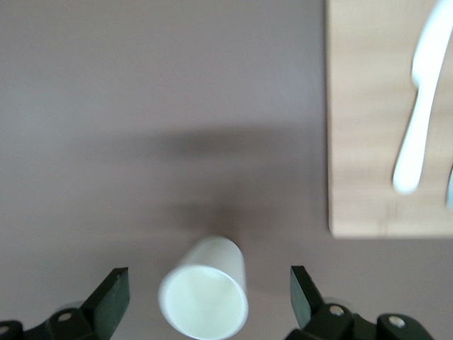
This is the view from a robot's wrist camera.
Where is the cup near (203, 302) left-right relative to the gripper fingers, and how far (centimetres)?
Left 1.2 cm.
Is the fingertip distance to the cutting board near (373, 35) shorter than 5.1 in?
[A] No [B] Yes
A
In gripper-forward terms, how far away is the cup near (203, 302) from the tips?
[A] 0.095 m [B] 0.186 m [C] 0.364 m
A
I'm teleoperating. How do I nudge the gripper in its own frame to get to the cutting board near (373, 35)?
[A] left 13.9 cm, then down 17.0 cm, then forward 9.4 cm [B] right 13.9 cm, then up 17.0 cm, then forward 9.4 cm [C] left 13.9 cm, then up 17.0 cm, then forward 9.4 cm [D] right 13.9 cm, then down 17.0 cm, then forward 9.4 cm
B
